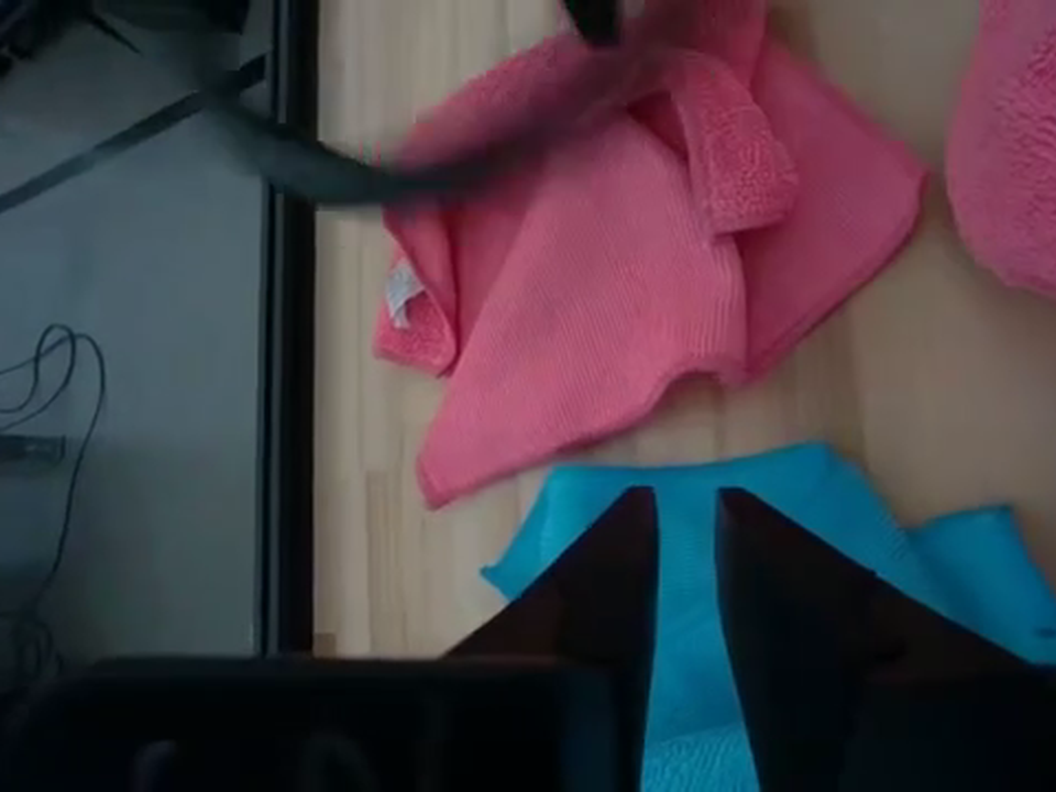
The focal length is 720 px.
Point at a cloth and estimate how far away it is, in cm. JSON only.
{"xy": [958, 562], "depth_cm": 19.6}
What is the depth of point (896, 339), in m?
0.219
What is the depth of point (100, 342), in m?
2.096
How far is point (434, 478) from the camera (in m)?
0.292
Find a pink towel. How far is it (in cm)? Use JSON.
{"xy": [643, 267], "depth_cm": 25.8}
